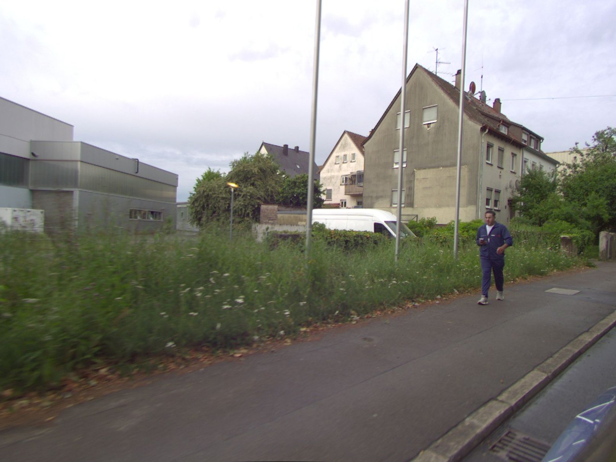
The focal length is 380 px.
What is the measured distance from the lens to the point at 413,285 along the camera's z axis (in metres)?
7.34

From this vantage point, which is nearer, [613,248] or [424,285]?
[424,285]

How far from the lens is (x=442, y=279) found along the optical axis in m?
8.13

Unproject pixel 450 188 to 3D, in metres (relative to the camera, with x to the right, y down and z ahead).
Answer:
(9.34, -2.70, 25.89)

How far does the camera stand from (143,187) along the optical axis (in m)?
49.6

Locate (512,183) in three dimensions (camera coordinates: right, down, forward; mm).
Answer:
(14497, -3285, 28271)

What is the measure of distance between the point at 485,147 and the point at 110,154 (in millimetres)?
37370

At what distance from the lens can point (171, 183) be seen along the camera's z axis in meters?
57.7

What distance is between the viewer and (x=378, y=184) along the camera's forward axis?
30086mm

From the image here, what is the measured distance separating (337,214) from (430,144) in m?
12.0

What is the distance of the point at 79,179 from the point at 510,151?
38091mm

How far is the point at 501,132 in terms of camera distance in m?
26.6

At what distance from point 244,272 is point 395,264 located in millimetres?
3642

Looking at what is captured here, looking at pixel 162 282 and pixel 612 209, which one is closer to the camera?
pixel 162 282

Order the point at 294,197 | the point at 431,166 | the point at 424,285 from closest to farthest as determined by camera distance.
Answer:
the point at 424,285 → the point at 431,166 → the point at 294,197

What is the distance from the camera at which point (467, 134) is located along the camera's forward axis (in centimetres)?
2528

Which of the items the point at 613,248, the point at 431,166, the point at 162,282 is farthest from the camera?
the point at 431,166

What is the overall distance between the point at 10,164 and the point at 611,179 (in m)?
46.7

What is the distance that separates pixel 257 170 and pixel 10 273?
31308mm

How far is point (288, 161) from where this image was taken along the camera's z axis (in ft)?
186

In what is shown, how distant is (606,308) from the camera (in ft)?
23.5

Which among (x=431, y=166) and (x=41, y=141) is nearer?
(x=431, y=166)

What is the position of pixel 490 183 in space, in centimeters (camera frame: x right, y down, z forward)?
(1183, -300, 2582)
